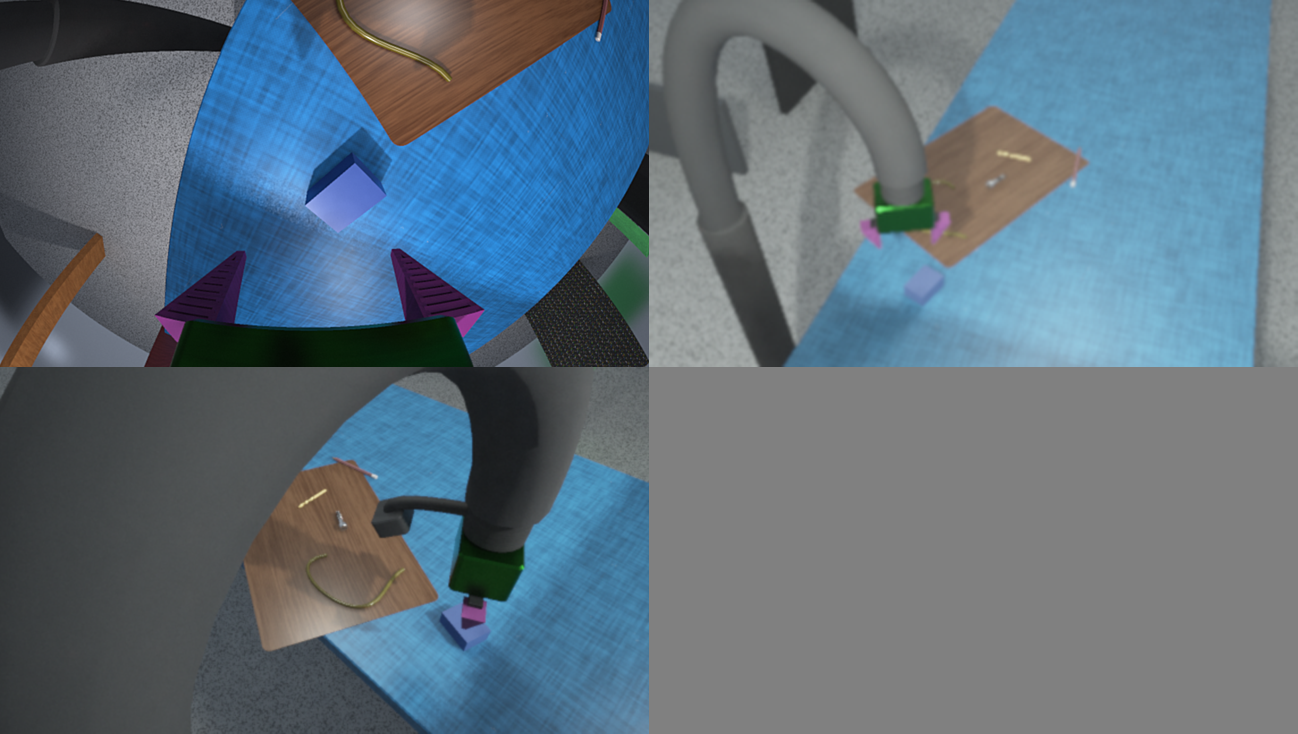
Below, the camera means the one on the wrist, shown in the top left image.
**Length of the straight line joining the block at (344, 193) and pixel (477, 32)?
(A) 7in (B) 2in (C) 4in**
(A)

**Please report the distance between the lens and pixel (283, 254).
(A) 10in (B) 5in (C) 2in (D) 21in**
(A)

**How far into the scene is the block at (344, 193), counting from the camera?
(A) 3in (B) 8in (C) 5in (D) 12in**
(B)

**What's the camera's distance to pixel (132, 176)?
(A) 92in (B) 45in (C) 389in (D) 190in**
(B)

**What's the distance to pixel (441, 68) from the camera position?
(A) 11in (B) 6in**
(B)

**Estimate the distance between the camera and pixel (477, 32).
(A) 6in (B) 11in (C) 2in (D) 3in**
(A)

**From where this photo was taken, how far away is pixel (233, 50)?
(A) 3in (B) 6in**
(B)

